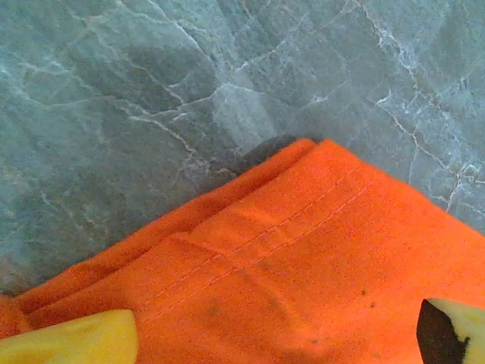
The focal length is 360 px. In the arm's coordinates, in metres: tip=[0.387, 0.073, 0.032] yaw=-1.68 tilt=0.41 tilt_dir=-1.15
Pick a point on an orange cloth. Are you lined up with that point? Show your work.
Orange cloth: at (278, 288)
Spot straight below the gripper: (264, 298)
Error right in the picture ≈ 0.005 m
Error up in the picture ≈ 0.003 m
Picture right, in the arm's axes = (cos(yaw), sin(yaw)) = (cos(-1.68), sin(-1.68)) = (-0.109, -0.994)
Picture up, in the arm's axes = (-sin(yaw), cos(yaw)) = (0.994, -0.109)
Move = error right · picture right + error up · picture up = 0.005 · (-0.109, -0.994) + 0.003 · (0.994, -0.109) = (0.002, -0.005) m
New position = tip + move = (0.387, 0.073) + (0.002, -0.005) = (0.389, 0.068) m
Distance to move = √(0.002² + (-0.005)²) = 0.005 m
Lined up (within 0.02 m)? 0.005 < 0.02, so yes
